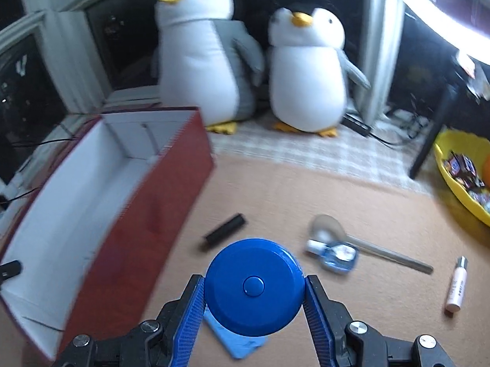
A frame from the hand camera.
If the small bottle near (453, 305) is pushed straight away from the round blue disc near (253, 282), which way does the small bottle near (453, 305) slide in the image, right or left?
right

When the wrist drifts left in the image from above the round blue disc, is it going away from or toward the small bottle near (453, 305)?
away from

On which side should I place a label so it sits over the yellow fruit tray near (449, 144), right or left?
right

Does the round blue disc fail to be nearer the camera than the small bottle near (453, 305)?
no

